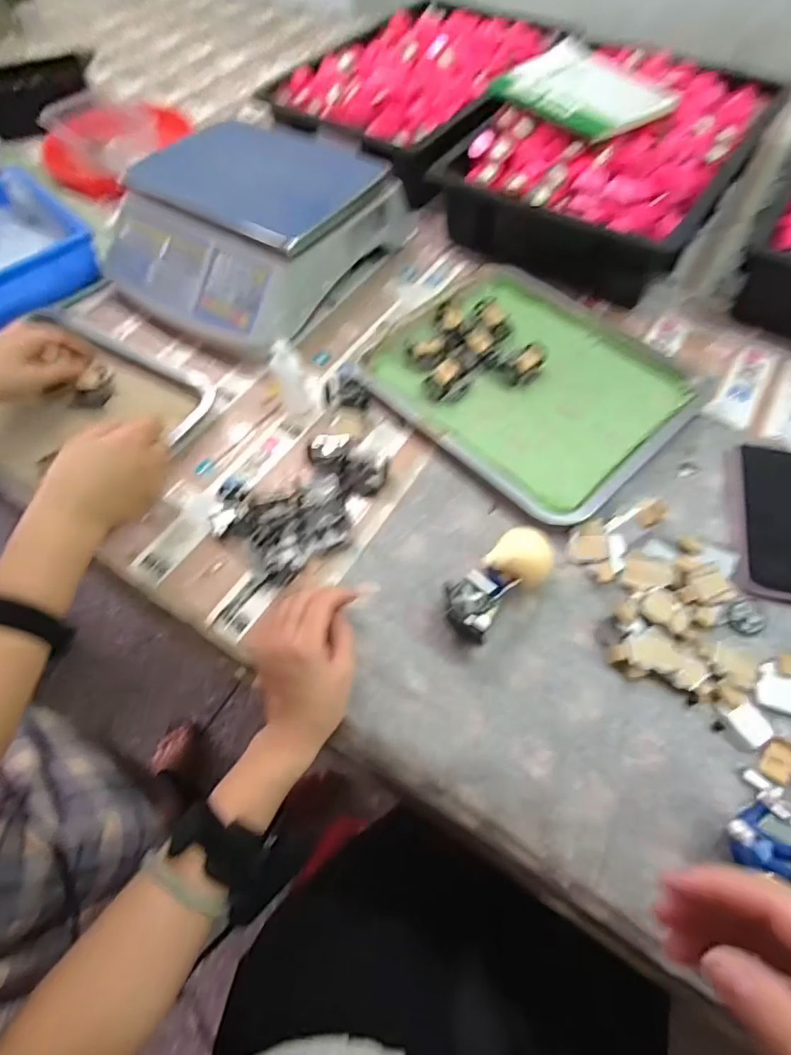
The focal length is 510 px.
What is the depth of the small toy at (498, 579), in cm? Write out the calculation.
Edge pixels: (451, 627), (544, 534)
Actual span ≈ 10.8 cm
Apparent span = √((544 − 451)² + (627 − 534)²) = 132 px
Distance = focal length × actual span ÷ apparent span = 510 × 10.8 ÷ 132 = 41.7 cm
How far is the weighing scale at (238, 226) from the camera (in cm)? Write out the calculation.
Edge pixels: (111, 236), (406, 236)
Actual span ≈ 37.2 cm
Apparent span = 406 − 111 = 295 px
Distance = focal length × actual span ÷ apparent span = 510 × 37.2 ÷ 295 = 64.3 cm
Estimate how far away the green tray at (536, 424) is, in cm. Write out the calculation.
Edge pixels: (424, 304), (640, 469)
Actual span ≈ 29.4 cm
Apparent span = √((640 − 424)² + (469 − 304)²) = 272 px
Distance = focal length × actual span ÷ apparent span = 510 × 29.4 ÷ 272 = 55.1 cm
